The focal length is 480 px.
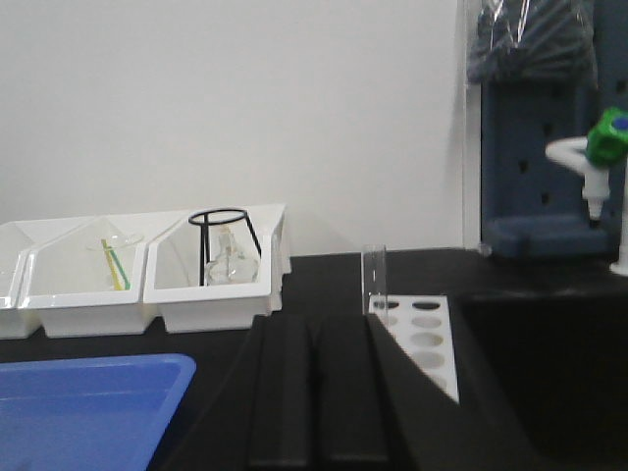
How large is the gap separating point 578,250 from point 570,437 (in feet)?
0.83

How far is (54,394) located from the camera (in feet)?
1.60

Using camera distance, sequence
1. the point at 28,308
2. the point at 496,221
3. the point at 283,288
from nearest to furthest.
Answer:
1. the point at 28,308
2. the point at 283,288
3. the point at 496,221

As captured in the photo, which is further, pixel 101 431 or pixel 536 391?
pixel 536 391

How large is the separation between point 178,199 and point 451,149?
1.540ft

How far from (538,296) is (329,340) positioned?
0.60 metres

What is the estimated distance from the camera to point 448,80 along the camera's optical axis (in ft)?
2.50

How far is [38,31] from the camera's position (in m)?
0.79

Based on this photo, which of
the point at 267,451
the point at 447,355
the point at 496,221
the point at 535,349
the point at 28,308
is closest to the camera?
the point at 267,451

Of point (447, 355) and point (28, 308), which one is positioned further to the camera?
point (28, 308)

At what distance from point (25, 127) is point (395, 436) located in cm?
93.0

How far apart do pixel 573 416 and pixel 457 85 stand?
1.642 feet

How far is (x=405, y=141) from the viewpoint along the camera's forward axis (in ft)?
2.60

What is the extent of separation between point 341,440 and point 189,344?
53.4cm

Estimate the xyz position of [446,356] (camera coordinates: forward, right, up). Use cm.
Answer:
(32.9, 9.0, -9.1)

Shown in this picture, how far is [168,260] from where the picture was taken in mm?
628

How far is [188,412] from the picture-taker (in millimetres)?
449

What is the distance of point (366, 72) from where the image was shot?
2.520 ft

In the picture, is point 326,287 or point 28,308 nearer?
point 28,308

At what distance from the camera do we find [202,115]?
804 millimetres

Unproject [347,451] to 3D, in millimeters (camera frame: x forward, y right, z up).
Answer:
(71, 5, -34)

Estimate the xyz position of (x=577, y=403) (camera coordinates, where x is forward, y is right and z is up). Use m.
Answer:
(0.650, 0.349, -0.241)

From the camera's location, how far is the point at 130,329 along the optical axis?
613 mm
